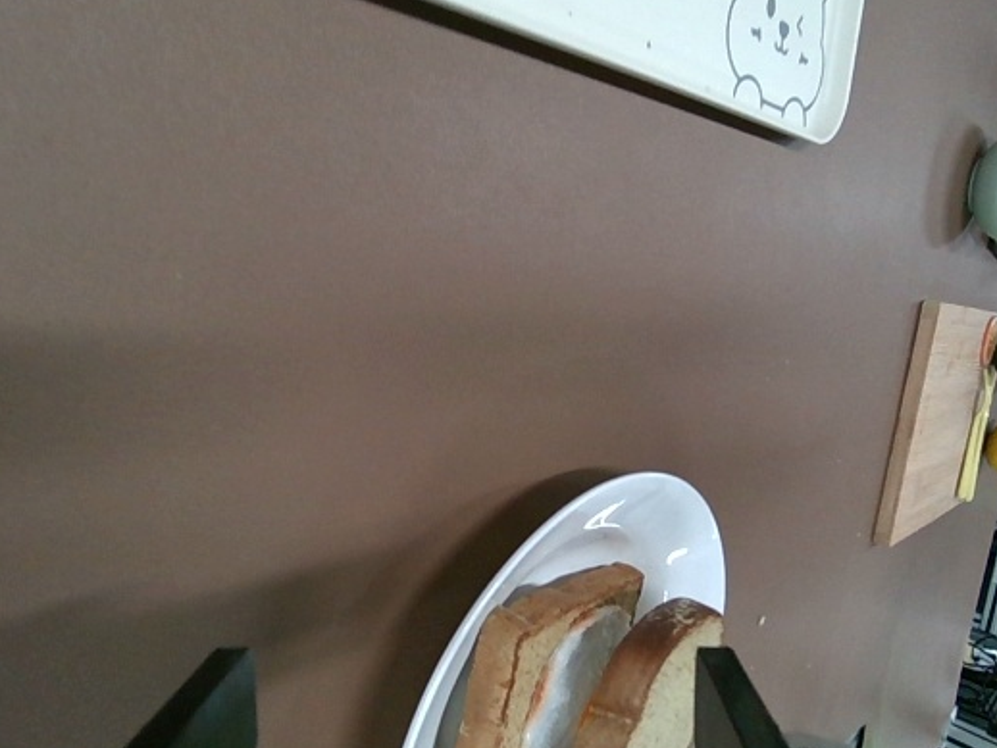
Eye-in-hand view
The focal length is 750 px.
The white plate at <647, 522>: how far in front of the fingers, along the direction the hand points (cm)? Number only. 17.5
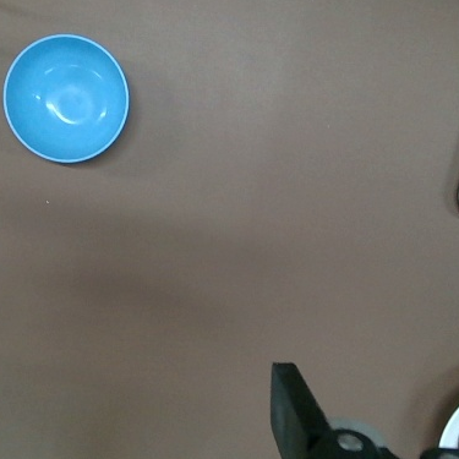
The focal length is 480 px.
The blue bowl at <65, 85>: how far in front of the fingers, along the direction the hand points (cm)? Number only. 38.5
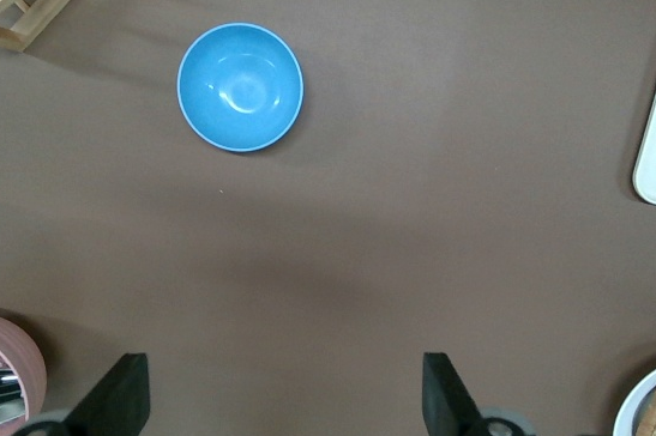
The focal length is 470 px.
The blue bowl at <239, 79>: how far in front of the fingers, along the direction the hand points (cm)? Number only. 37.6
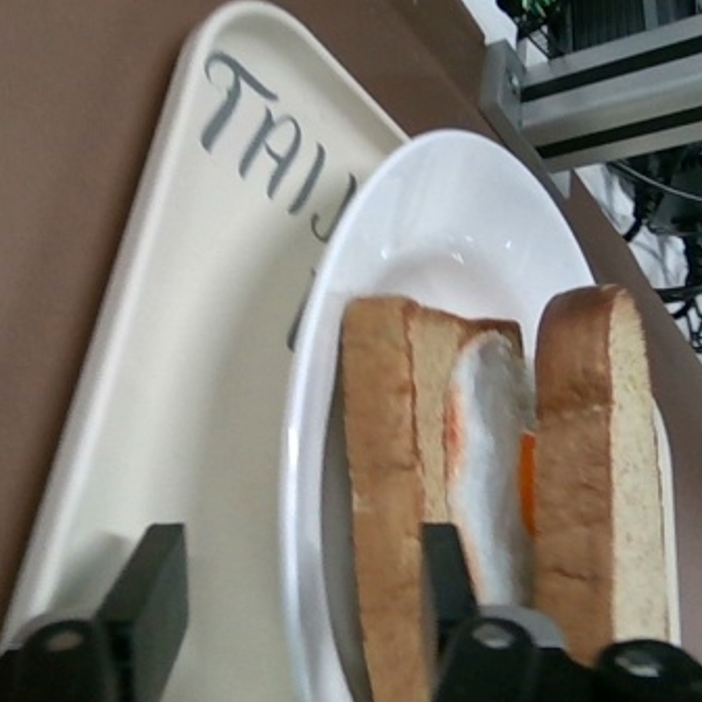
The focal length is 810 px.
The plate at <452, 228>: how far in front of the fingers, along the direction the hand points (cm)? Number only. 9.3
